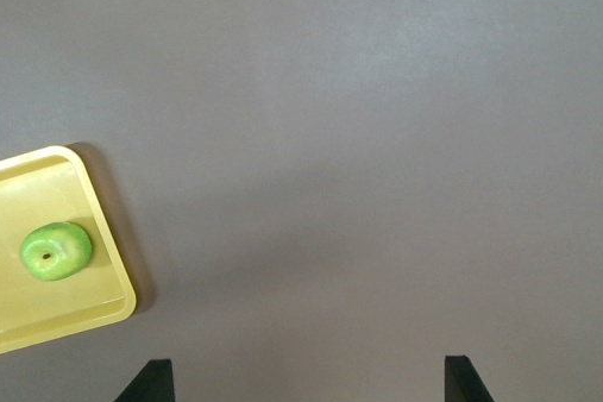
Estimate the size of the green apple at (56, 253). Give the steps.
Real size ≈ 7.6 cm
Edge pixels: (43, 225), (68, 277)
Size in the image = sqrt((68 - 43)^2 + (277 - 225)^2) = 58 px
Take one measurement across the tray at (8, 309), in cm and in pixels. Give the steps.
Real size ≈ 26.4 cm
Edge pixels: (1, 162), (49, 339)
Size in the image = sqrt((49 - 1)^2 + (339 - 162)^2) = 183 px
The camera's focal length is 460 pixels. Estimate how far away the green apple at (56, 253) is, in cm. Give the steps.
Depth = focal length * real size / size in the image = 460 * 7.6 / 58 = 60.3 cm
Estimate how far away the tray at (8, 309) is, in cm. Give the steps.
Depth = focal length * real size / size in the image = 460 * 26.4 / 183 = 66.4 cm
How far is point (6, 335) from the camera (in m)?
0.691
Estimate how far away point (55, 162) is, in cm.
63.3
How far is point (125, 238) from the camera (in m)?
0.668
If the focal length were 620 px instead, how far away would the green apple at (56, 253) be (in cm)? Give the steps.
Depth = focal length * real size / size in the image = 620 * 7.6 / 58 = 81.2 cm
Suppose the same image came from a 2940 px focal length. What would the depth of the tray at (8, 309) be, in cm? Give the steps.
Depth = focal length * real size / size in the image = 2940 * 26.4 / 183 = 424.1 cm
